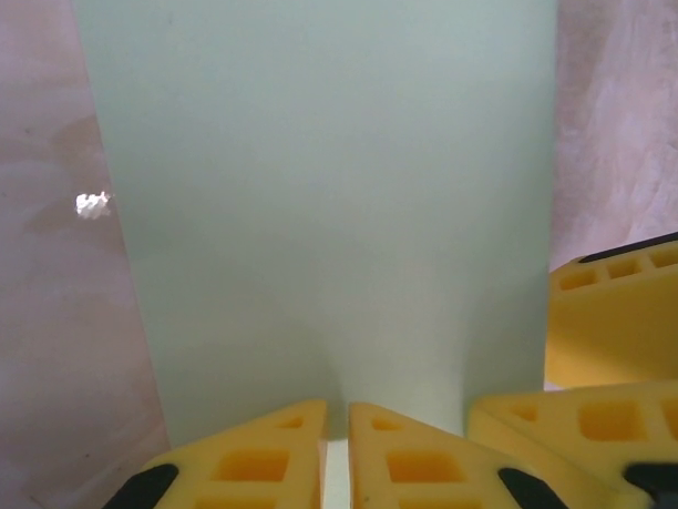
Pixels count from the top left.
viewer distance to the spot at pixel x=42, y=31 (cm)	6.1
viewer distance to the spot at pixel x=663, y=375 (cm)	10.7
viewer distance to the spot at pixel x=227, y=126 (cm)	7.8
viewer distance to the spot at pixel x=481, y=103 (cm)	9.7
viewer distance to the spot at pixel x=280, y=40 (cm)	8.0
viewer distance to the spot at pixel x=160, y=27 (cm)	7.0
